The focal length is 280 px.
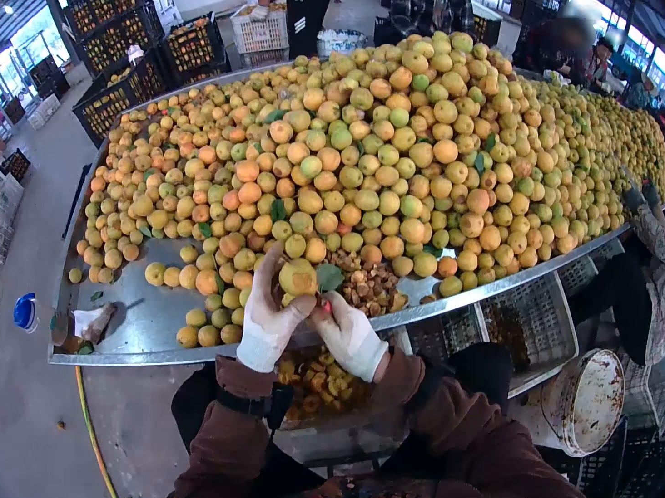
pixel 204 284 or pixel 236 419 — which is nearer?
pixel 236 419

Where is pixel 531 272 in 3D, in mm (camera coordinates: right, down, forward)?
(445, 52, 505)

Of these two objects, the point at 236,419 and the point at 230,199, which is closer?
the point at 236,419

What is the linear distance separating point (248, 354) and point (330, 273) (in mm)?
236

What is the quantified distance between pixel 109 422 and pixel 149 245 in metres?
0.832

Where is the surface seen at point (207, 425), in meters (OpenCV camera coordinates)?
(-0.161, 0.238, 0.290)

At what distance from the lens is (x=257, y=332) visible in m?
0.318

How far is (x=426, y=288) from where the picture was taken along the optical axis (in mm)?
539

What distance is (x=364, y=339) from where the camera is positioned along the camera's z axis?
334mm

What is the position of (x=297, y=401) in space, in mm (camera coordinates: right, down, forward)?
(-90, 419, 682)

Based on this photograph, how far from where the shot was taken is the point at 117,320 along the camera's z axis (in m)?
0.499

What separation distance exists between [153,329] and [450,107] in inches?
30.60

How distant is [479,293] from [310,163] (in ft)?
1.362

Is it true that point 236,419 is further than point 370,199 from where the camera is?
No

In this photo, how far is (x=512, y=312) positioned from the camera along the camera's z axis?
91.5 centimetres

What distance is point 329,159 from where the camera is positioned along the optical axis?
538 mm

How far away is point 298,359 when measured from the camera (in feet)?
2.628

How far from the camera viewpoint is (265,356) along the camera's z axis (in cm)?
32.2

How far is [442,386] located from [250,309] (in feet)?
0.895

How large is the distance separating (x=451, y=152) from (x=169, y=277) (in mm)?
640

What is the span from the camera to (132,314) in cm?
50.9
